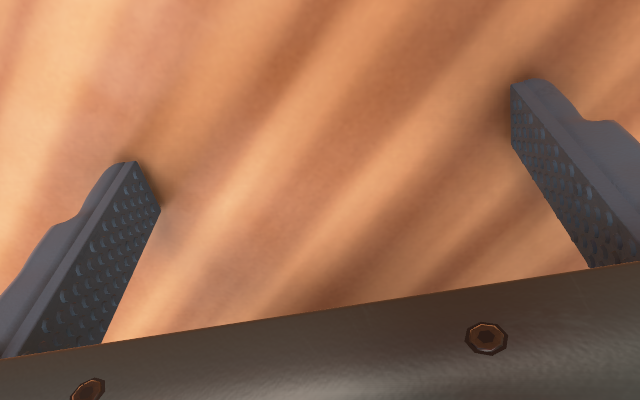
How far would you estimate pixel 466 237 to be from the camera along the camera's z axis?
170mm

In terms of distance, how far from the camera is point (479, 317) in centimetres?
6.1

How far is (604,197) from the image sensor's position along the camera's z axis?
0.093 meters

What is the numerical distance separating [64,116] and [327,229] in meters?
0.088

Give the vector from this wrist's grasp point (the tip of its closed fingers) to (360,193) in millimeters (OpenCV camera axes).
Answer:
(13, 12, 9)

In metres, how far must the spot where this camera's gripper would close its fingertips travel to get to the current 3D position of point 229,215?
0.039

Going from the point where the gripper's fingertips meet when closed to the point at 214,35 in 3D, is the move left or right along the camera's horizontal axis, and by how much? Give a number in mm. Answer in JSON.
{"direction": "left", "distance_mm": 29}

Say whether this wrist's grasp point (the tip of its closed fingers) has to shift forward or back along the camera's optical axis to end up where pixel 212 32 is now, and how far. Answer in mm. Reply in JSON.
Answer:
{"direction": "back", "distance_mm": 18}

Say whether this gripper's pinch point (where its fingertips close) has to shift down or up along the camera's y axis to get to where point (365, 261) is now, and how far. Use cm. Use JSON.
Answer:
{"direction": "down", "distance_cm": 3.6}

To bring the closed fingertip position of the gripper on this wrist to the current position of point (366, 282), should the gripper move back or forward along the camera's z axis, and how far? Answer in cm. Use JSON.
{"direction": "forward", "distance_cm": 3.0}

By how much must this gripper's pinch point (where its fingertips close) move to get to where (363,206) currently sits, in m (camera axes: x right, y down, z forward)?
(0.014, 0.017, 0.012)

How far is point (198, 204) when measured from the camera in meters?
0.164

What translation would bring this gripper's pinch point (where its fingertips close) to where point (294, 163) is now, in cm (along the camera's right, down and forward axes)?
(-0.8, 0.3, 0.3)

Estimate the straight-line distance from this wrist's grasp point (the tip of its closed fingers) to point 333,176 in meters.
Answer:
0.010

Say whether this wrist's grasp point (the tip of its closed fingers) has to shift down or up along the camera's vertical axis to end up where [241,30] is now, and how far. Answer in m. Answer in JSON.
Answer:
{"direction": "up", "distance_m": 0.031}

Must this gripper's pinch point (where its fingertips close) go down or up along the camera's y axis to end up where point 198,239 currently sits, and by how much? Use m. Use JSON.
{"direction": "down", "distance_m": 0.028}

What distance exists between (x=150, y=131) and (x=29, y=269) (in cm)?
5.3

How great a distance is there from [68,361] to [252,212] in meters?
0.098

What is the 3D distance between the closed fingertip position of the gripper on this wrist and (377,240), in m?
0.039

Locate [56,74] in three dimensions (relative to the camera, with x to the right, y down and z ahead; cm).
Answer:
(-7.4, -3.5, 14.1)
